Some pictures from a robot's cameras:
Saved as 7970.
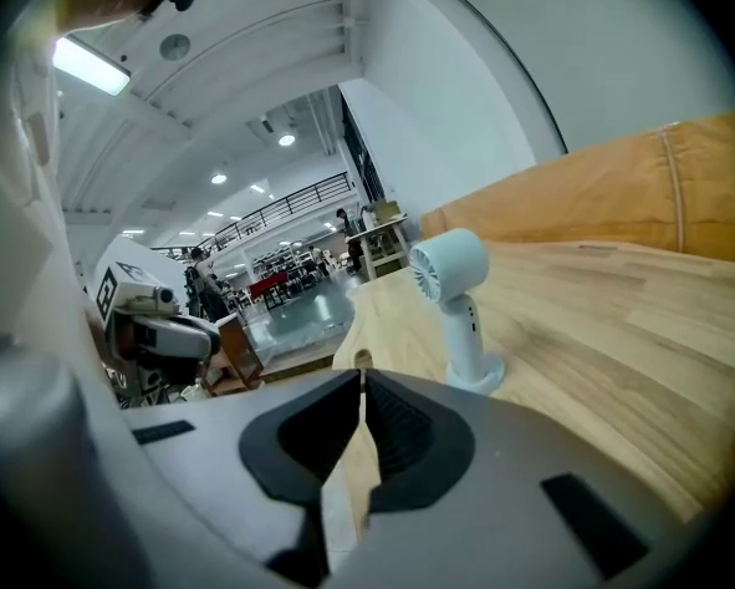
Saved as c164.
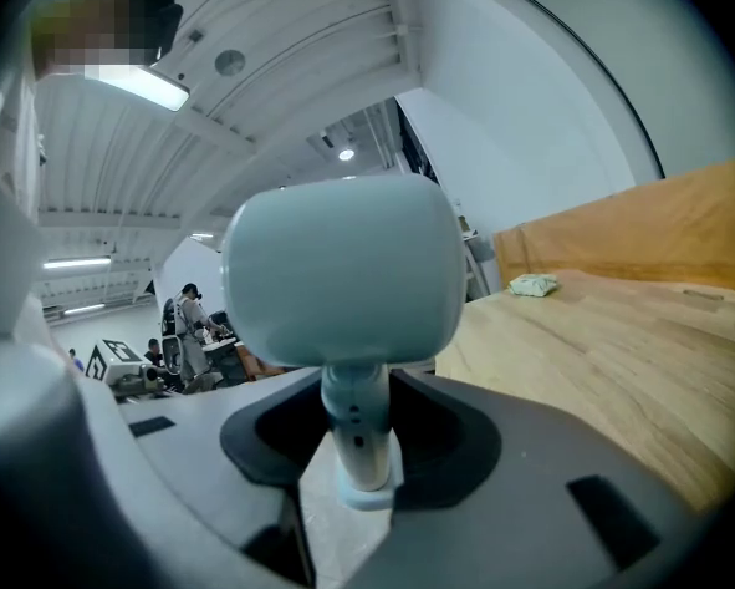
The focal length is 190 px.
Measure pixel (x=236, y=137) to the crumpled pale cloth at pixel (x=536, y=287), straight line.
Around 268.6 cm.

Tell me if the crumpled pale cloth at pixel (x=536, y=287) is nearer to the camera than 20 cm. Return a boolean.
False

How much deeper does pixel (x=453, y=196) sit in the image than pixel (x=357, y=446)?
Around 204.3 cm.

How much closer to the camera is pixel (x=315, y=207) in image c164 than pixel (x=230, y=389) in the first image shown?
152.2 cm.

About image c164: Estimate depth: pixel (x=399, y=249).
Around 5.3 cm.

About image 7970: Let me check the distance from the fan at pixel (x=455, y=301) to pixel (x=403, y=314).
Around 30.0 cm.

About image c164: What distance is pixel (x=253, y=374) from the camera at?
Around 181.8 cm.

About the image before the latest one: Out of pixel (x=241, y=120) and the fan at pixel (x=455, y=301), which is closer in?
The fan at pixel (x=455, y=301).

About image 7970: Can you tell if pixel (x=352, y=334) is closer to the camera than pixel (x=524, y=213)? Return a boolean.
True

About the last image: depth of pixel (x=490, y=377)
Around 32.9 cm.

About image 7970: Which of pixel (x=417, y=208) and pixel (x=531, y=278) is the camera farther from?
Pixel (x=417, y=208).

